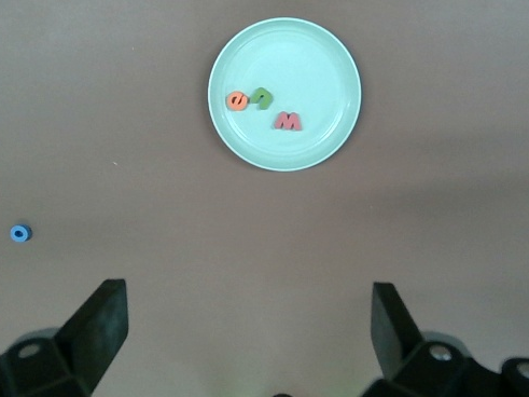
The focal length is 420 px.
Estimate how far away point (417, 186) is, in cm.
59.2
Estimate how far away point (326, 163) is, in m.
0.583
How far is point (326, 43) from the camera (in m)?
0.539
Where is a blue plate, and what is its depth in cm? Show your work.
Pixel: (291, 57)
Opposite edges: (284, 17), (284, 170)
Size in pixels = 170 − 17 = 153 px
True size ≈ 19.9 cm
Depth = focal length × true size ÷ size in pixels = 420 × 19.9 ÷ 153 = 54.6 cm
